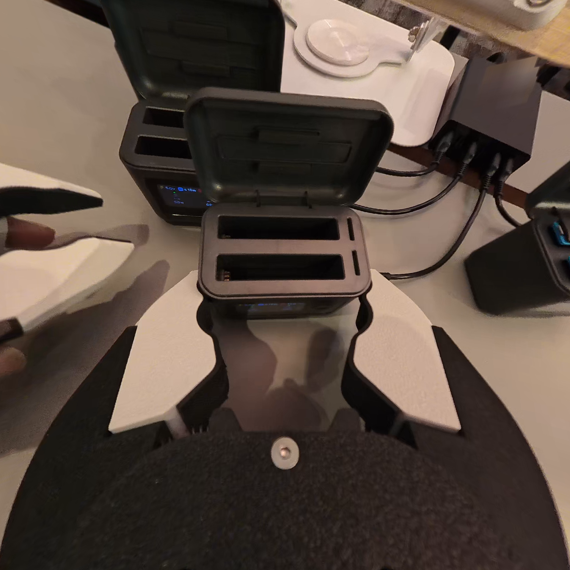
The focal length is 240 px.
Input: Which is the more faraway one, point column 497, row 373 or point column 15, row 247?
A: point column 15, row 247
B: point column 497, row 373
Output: B: point column 497, row 373
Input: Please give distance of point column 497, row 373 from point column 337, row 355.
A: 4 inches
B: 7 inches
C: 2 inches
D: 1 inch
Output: A: 4 inches
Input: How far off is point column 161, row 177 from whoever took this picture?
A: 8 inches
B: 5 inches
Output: B: 5 inches
